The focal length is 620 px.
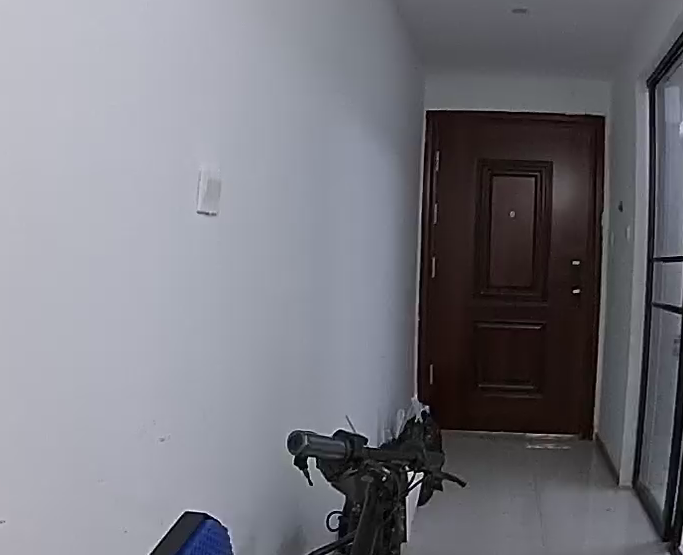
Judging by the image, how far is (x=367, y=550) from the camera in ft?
3.120

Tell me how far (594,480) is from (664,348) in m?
0.943

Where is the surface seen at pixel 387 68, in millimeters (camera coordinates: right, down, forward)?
(187, -1014, 2864)

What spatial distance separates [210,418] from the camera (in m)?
1.270

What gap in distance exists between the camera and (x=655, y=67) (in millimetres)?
2540

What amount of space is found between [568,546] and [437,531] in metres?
0.569

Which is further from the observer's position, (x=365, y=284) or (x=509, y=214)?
(x=509, y=214)

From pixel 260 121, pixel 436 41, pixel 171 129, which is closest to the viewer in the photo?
pixel 171 129

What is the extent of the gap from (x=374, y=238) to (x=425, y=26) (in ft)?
4.365

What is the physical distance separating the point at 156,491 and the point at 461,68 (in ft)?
11.616

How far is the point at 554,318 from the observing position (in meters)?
3.839

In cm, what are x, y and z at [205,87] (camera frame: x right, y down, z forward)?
(-29.0, -38.5, 119.8)

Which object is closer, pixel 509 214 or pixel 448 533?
pixel 448 533

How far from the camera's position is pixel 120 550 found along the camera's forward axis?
0.910m

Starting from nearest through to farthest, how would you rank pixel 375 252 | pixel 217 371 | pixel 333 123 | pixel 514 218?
pixel 217 371
pixel 333 123
pixel 375 252
pixel 514 218

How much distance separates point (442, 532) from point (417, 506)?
0.309 m

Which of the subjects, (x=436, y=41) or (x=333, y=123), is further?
(x=436, y=41)

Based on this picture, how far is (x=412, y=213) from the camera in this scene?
370.8 centimetres

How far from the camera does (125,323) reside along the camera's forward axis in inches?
38.66

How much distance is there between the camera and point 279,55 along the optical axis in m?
1.559

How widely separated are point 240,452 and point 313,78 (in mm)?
1116

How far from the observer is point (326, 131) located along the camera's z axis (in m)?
2.000

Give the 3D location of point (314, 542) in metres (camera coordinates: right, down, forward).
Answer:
(-0.118, 0.862, 1.899)
